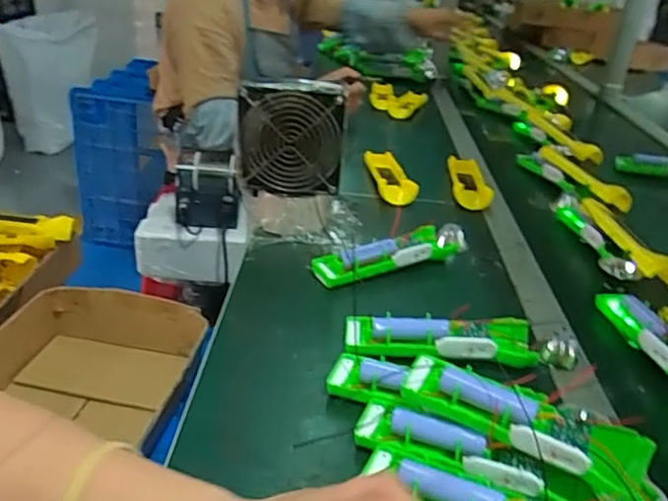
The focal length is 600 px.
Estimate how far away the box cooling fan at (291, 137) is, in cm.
68.7
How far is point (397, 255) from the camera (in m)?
0.647
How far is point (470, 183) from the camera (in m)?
0.883
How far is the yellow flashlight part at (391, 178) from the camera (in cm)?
88.7
